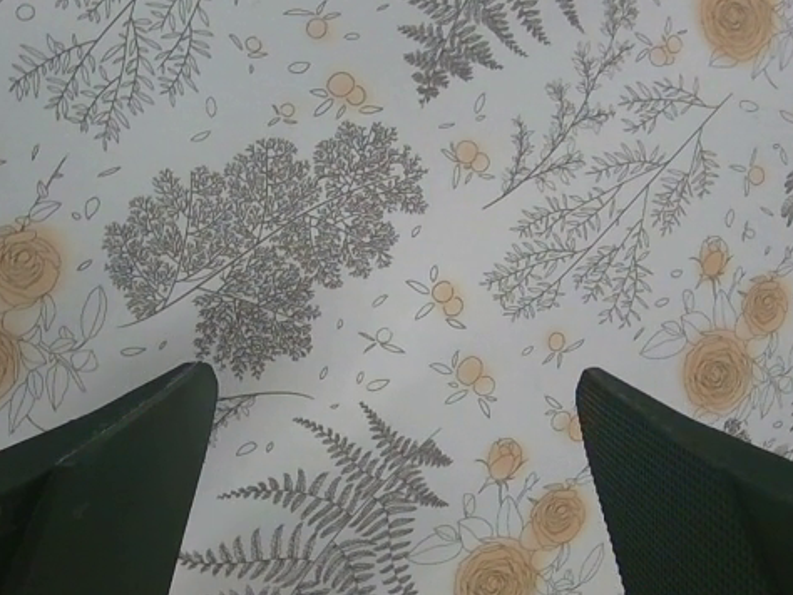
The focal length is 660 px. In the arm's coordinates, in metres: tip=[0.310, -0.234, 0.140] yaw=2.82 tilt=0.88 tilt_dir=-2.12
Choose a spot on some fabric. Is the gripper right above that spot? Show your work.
Fabric: at (407, 159)
Going straight down, the gripper lands at: (314, 335)
Error right in the picture ≈ 0.039 m
Error up in the picture ≈ 0.074 m
Picture right, in the arm's axes = (cos(yaw), sin(yaw)) = (cos(2.82), sin(2.82)) = (-0.949, 0.316)
Picture up, in the arm's axes = (-sin(yaw), cos(yaw)) = (-0.316, -0.949)
Move = error right * picture right + error up * picture up = 0.039 * (-0.949, 0.316) + 0.074 * (-0.316, -0.949) = (-0.060, -0.058) m
Target = tip + move = (0.310, -0.234) + (-0.060, -0.058) = (0.250, -0.292) m
Distance to move = sqrt((-0.060)^2 + (-0.058)^2) = 0.083 m
Lined up (within 0.02 m)? 0.083 >= 0.02, so no
